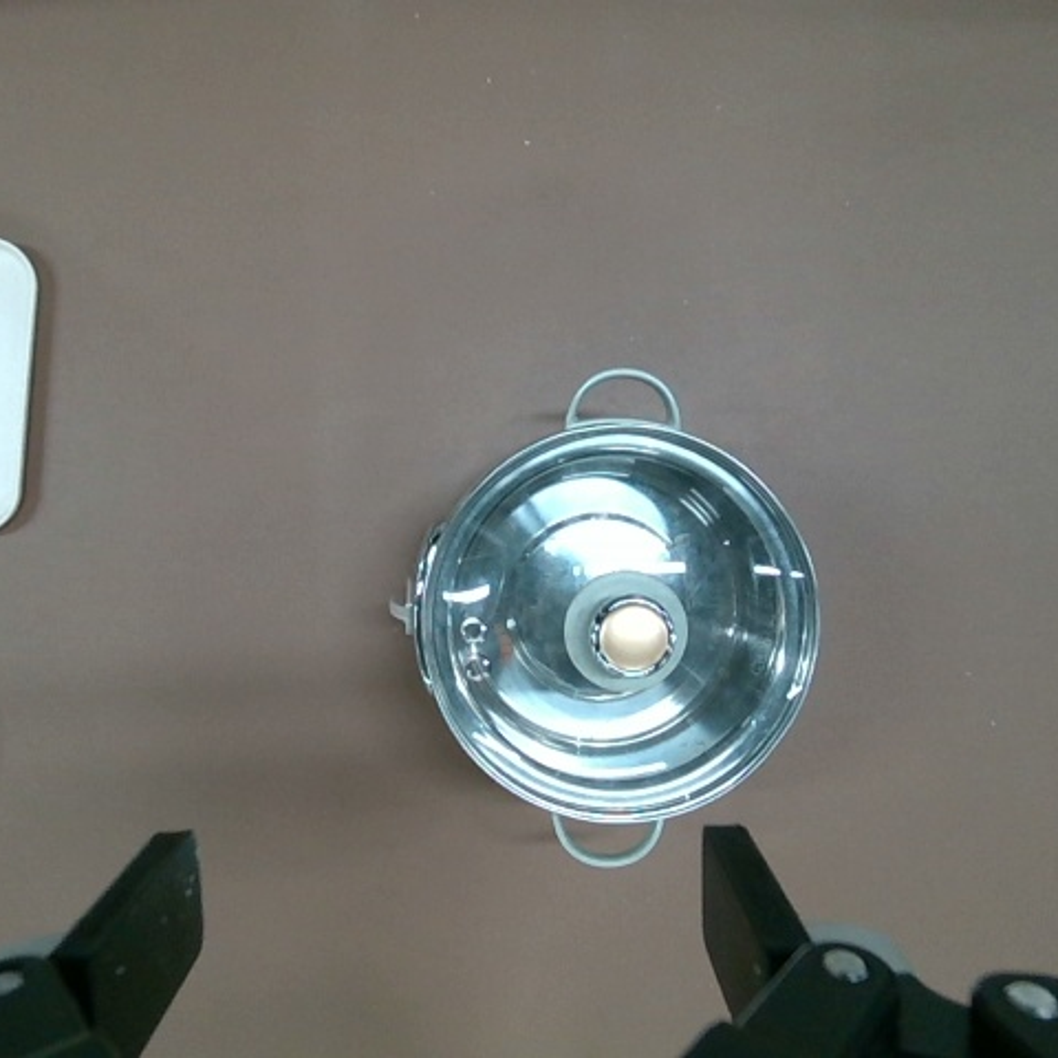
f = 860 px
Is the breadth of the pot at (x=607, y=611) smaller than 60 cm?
yes
